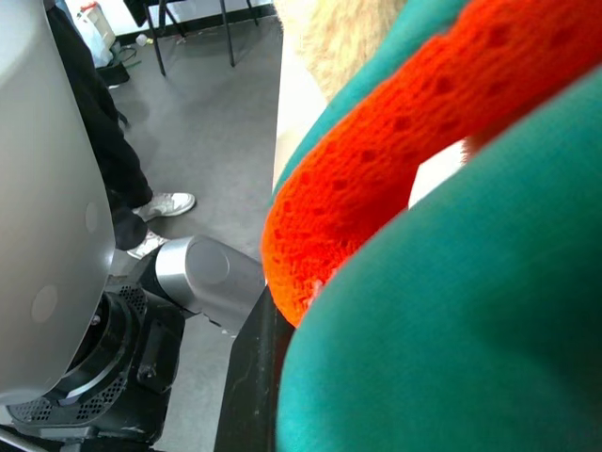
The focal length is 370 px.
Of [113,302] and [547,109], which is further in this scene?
[113,302]

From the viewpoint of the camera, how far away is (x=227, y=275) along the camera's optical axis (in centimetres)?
37.3

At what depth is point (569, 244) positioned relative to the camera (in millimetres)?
51

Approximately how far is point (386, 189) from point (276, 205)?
0.019 m

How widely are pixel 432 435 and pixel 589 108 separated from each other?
0.050m

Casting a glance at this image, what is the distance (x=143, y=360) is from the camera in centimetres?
21.3

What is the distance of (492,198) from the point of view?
0.053 m

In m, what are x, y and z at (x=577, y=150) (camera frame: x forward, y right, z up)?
(0.048, 0.037, 0.010)

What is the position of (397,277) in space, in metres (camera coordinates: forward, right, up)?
(0.056, 0.015, -0.008)

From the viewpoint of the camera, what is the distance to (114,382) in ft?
0.653

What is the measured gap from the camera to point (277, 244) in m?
0.065

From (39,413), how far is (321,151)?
22.5 centimetres

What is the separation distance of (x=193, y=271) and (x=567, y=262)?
31.9 centimetres

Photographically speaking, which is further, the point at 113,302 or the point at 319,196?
the point at 113,302

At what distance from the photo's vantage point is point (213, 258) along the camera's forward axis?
0.366 m

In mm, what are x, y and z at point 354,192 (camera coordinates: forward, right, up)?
(61, 10, 5)

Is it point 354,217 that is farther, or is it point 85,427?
point 85,427

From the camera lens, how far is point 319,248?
6.5 cm

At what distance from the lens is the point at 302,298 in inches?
2.57

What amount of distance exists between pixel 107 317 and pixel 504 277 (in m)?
0.207

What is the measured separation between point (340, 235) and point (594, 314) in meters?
0.040
